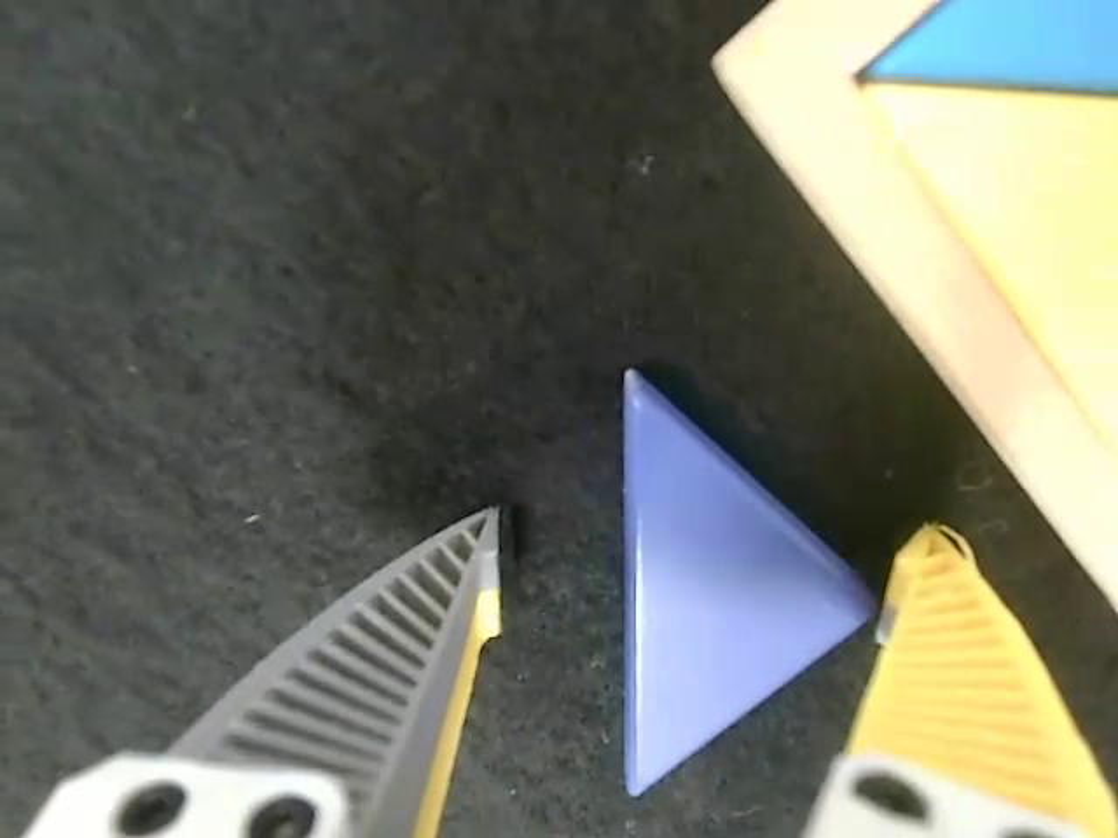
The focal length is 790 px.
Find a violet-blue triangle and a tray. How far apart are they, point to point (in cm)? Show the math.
Violet-blue triangle: pixel (715, 585), depth ≈ 10.3 cm
Tray: pixel (910, 278), depth ≈ 8.9 cm
Gap in the image plane ≈ 4.2 cm
Depth gap = 10.3 − 8.9 = 1.4 cm
Total distance = √(gap in the image plane² + depth gap²) = √(4.2² + 1.4²) = 4.4 cm
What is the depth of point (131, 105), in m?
0.088
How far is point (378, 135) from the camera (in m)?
0.086
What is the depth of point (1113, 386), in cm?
9.2
